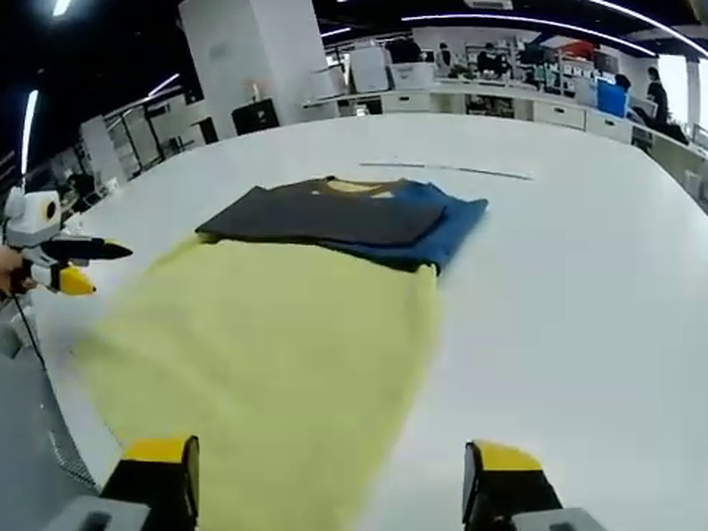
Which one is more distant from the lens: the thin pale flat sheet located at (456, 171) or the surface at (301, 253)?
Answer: The thin pale flat sheet located at (456, 171).
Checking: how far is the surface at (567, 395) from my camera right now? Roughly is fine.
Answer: About 14 cm.
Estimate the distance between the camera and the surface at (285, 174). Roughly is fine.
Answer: About 57 cm.
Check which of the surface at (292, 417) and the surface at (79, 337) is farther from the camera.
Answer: The surface at (79, 337).
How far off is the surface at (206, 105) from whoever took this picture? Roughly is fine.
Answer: About 268 cm.
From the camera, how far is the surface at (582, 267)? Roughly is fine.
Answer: About 23 cm.
